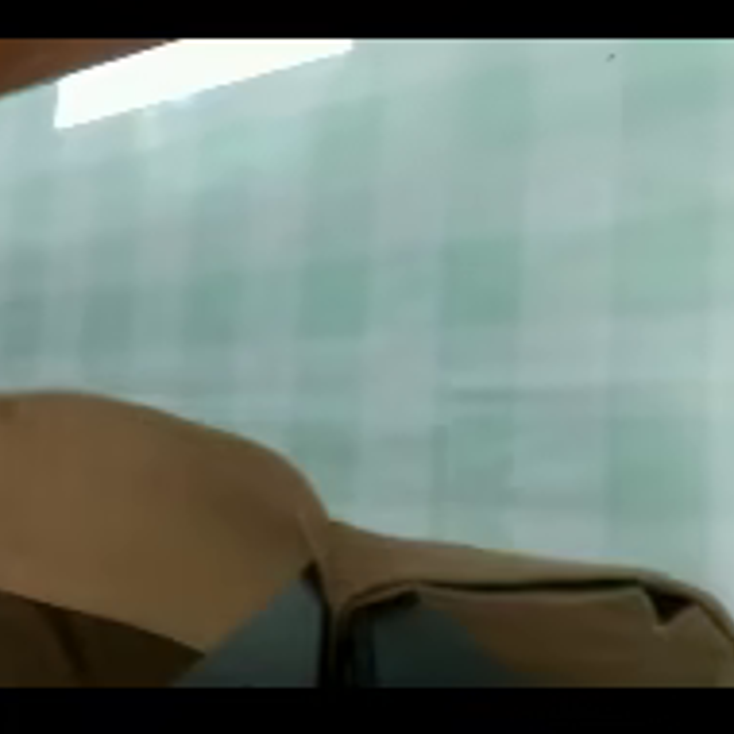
Could you tell me how far apart the spot at (600, 307) and the spot at (608, 280) really are in centimetres?
=> 1.2 cm.
how far away is the spot at (639, 183) from the camera in this shot
(Unit: centimetres)
=> 38.3 cm.
Is it more than 90 cm from the camera to the spot at (538, 276)? (yes/no)
=> No.
